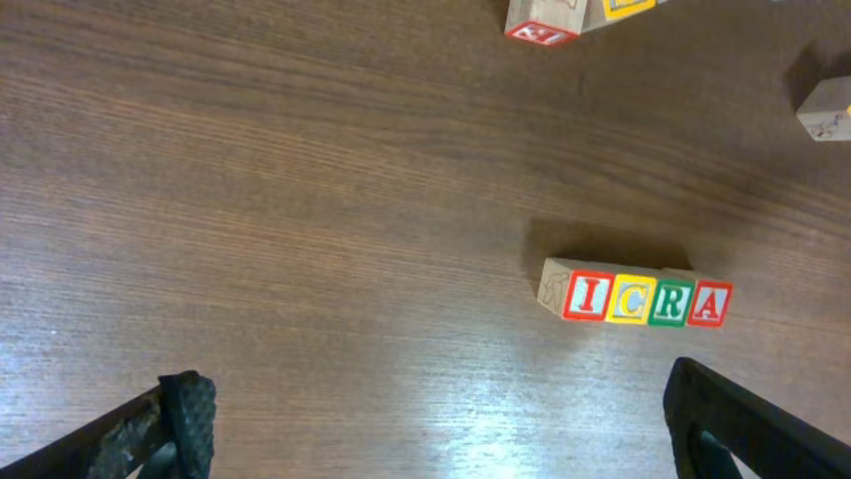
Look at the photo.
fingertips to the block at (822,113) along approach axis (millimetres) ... 222
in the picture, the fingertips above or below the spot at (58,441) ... above
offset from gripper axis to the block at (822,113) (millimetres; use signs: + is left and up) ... [-264, +23]
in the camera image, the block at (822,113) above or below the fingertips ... above
